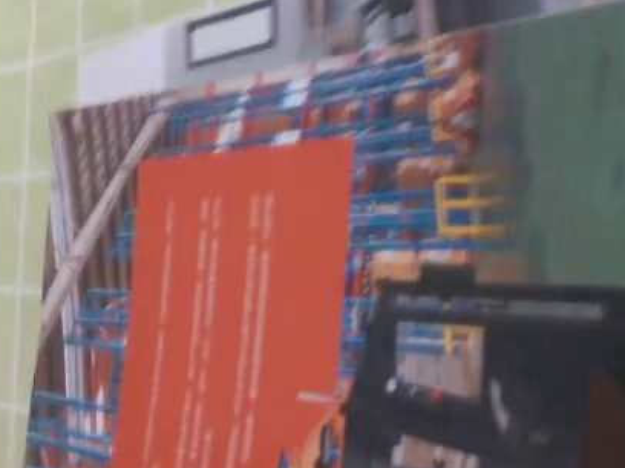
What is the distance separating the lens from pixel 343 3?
11.17 inches

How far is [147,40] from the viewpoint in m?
0.36

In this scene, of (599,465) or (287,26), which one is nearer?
(599,465)

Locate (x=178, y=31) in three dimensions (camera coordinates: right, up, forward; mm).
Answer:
(-51, 77, 347)

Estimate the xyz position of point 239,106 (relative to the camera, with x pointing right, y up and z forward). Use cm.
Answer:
(-2.5, 4.3, 31.1)

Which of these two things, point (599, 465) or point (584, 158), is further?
point (584, 158)

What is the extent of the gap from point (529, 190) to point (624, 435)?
0.457ft

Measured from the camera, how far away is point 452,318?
23.9cm

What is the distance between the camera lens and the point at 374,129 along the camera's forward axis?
266mm

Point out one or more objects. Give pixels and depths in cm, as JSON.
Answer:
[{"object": "warehouse-rack spread", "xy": [267, 283], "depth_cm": 29.1}]

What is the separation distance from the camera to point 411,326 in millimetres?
247

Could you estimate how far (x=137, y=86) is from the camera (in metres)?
0.36

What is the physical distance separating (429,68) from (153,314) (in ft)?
0.45

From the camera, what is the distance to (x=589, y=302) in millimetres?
214

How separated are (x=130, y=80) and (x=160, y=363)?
0.381 ft

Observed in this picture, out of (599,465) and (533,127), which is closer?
(599,465)

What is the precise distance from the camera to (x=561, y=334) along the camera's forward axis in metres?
0.22

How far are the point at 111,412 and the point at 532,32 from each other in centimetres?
20.1
